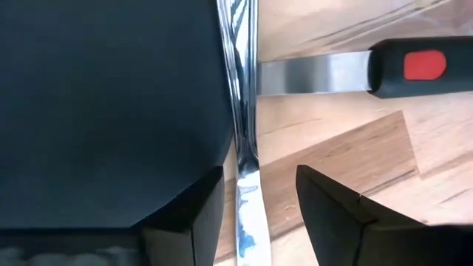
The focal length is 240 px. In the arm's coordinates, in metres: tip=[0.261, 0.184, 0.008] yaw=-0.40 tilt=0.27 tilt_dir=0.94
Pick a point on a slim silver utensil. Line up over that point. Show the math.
Slim silver utensil: at (245, 148)
Where the gripper would land: (260, 167)
Gap right in the image ≈ -0.007 m
Gap up in the image ≈ 0.009 m
Image right, in the arm's axes = (cos(yaw), sin(yaw)) = (cos(-0.40), sin(-0.40)) = (0.921, -0.389)
Image up, in the arm's axes = (-sin(yaw), cos(yaw)) = (0.389, 0.921)
Move = gap right * image right + gap up * image up = -0.007 * (0.921, -0.389) + 0.009 * (0.389, 0.921) = (-0.003, 0.011) m
Target = tip + move = (0.261, 0.184) + (-0.003, 0.011) = (0.258, 0.195) m
Length of the move = sqrt((-0.003)^2 + 0.011^2) = 0.011 m
Lined up before the move (within 0.02 m)? 0.011 < 0.02, so yes
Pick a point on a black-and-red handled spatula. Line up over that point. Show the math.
Black-and-red handled spatula: at (384, 70)
Where the gripper would land: (260, 167)
Gap right in the image ≈ 0.053 m
Gap up in the image ≈ 0.046 m
Image right, in the arm's axes = (cos(yaw), sin(yaw)) = (cos(-0.40), sin(-0.40)) = (0.921, -0.389)
Image up, in the arm's axes = (-sin(yaw), cos(yaw)) = (0.389, 0.921)
Move = gap right * image right + gap up * image up = 0.053 * (0.921, -0.389) + 0.046 * (0.389, 0.921) = (0.067, 0.022) m
Target = tip + move = (0.261, 0.184) + (0.067, 0.022) = (0.328, 0.206) m
Length of the move = sqrt(0.067^2 + 0.022^2) = 0.071 m
Lined up before the move (within 0.02 m)? 0.071 >= 0.02, so no
